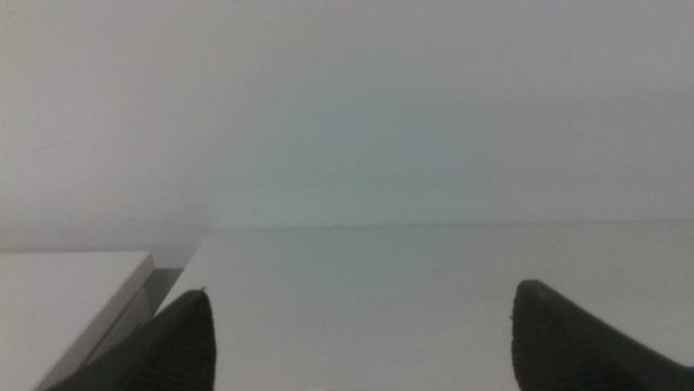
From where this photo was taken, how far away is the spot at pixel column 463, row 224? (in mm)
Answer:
661 millimetres
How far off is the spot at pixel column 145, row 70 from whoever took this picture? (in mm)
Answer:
583 millimetres
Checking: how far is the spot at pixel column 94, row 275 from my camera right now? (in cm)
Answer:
56.3 centimetres
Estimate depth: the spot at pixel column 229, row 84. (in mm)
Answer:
590 millimetres
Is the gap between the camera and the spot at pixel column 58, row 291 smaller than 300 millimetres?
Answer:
Nope
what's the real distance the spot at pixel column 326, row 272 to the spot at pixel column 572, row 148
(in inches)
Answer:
13.6 inches
